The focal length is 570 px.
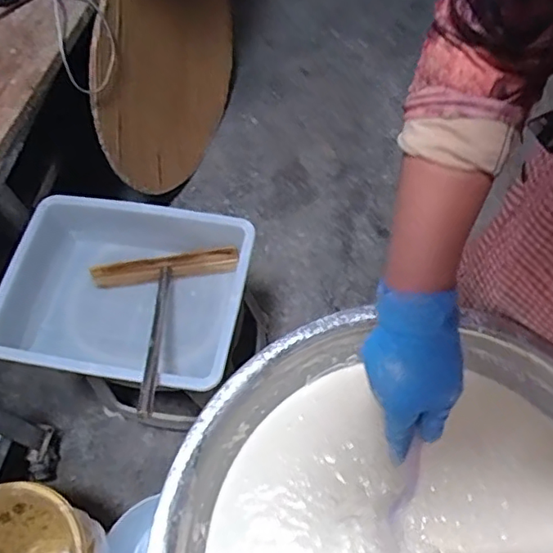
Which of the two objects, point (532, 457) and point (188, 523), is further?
point (532, 457)

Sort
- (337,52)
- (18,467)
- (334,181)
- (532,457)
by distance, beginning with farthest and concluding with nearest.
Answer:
(337,52) > (334,181) > (18,467) > (532,457)

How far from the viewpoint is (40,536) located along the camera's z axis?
1.065 meters

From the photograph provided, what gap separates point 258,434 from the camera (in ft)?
2.373

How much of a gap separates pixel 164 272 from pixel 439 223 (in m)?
0.626

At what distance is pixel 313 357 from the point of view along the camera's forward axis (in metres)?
0.703

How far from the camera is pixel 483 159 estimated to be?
39.0 centimetres

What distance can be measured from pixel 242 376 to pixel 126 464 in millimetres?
630

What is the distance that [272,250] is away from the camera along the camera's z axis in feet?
4.472

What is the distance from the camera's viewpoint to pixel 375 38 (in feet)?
5.415

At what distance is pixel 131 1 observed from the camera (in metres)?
1.047

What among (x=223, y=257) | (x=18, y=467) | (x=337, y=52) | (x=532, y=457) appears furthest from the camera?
(x=337, y=52)

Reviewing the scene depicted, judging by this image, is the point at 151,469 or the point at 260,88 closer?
the point at 151,469

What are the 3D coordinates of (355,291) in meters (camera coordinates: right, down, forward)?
(0.188, 0.035, 1.331)

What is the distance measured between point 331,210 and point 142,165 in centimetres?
46.6

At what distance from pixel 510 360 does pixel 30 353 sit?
26.09 inches

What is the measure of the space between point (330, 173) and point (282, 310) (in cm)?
40.3

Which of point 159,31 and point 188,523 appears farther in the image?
point 159,31

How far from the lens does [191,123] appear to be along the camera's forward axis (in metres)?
1.418

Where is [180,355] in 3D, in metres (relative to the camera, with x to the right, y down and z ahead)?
(-0.153, 0.126, 0.932)

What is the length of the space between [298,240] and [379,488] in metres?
0.791

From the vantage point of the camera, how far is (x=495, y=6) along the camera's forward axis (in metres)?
0.326

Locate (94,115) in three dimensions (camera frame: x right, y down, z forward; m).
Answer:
(-0.334, -0.298, 1.067)
